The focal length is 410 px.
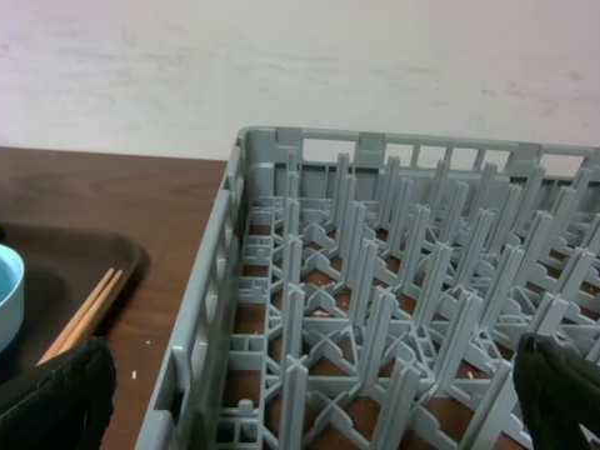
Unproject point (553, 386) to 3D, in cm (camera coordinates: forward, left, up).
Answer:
(7.5, -4.8, -3.1)

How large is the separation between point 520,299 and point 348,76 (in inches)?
13.77

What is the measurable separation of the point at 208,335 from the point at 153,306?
134 mm

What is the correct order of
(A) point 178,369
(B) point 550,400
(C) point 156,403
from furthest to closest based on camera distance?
(A) point 178,369 > (C) point 156,403 > (B) point 550,400

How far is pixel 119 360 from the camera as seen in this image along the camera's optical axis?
0.29 m

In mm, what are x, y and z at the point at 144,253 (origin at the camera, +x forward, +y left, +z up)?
(400, 153, -28)

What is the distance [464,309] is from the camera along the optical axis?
25.1 cm

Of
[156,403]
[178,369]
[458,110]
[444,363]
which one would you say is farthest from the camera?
[458,110]

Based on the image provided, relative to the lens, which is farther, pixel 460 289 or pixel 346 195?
pixel 346 195

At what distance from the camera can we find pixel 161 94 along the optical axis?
1.842ft

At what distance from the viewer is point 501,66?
0.53 meters

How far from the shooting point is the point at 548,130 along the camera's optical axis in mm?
575

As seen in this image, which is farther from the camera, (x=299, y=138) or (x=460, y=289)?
(x=299, y=138)

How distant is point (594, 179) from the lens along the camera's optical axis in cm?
48.0

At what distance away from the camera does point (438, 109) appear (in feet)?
1.85

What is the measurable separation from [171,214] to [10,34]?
1.098 ft

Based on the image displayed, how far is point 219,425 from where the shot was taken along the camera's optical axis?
9.31 inches

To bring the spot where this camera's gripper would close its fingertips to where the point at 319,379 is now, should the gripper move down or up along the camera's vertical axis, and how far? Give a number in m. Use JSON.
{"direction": "down", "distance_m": 0.069}

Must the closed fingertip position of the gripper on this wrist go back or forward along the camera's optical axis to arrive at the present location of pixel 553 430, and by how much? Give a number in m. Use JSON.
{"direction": "back", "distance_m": 0.018}

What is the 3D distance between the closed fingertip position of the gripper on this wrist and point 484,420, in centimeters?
18.3

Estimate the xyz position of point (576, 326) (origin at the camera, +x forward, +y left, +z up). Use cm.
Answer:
(31.6, -22.0, -8.1)

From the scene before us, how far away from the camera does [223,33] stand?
52.0cm

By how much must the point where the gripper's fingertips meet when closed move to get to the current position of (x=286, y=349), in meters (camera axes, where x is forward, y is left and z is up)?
(0.180, 0.010, -0.050)

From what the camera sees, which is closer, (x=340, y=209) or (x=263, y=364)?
(x=263, y=364)

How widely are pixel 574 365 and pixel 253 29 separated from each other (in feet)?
1.75

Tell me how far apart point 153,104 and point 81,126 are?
0.12 meters

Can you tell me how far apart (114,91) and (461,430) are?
0.57 metres
